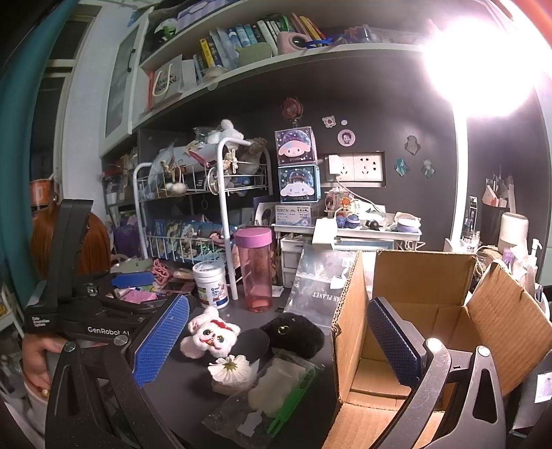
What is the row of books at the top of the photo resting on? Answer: A high shelf
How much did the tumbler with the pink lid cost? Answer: Can't tell from the photo.
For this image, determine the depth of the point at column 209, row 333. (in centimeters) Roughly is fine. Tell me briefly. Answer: Roughly 28 cm from the viewpoint.
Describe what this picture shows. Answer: A gripper reaches over a cluttered dark desk with an open cardboard box, small plush toys, a clear tumbler with a pink lid and a white wire rack, with a shelf of books above and a bright light at the upper right.
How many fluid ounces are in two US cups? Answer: Two US cups are 16 US fluid ounces.
